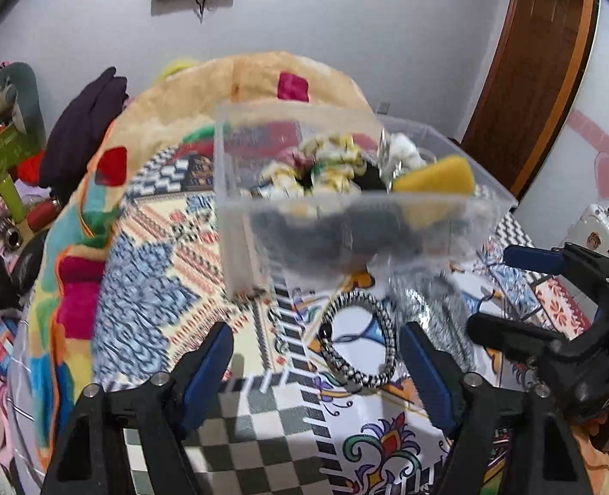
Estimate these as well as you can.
Operator: Please identify which of point (171,186) and point (229,292) is nearest the camera.
Robot: point (229,292)
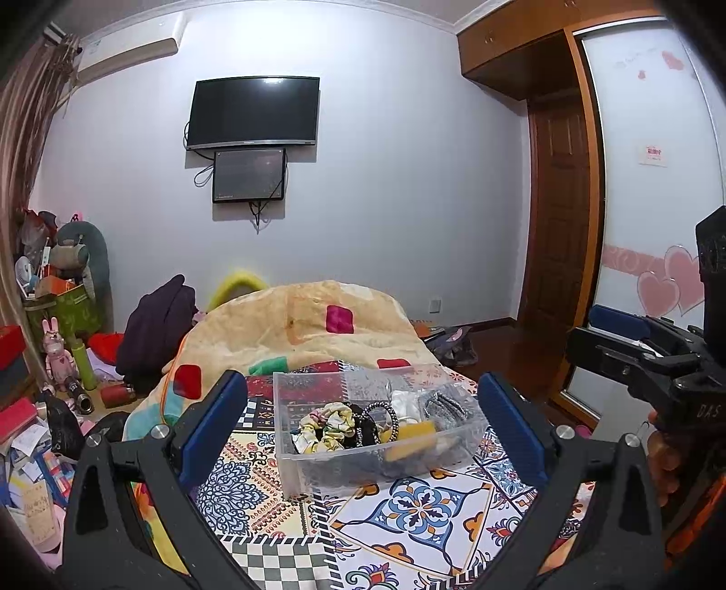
Operator: Please identify which of point (170,224) and point (418,229) is nearest the camera.
Robot: point (170,224)
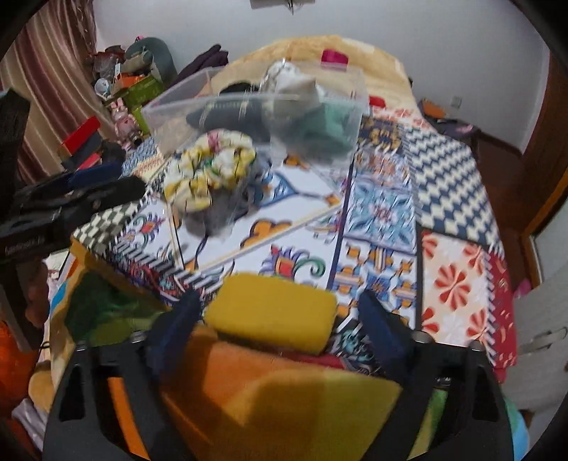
Operator: Please identify which of point (246,95) and point (285,153) is nearest the camera.
Robot: point (246,95)
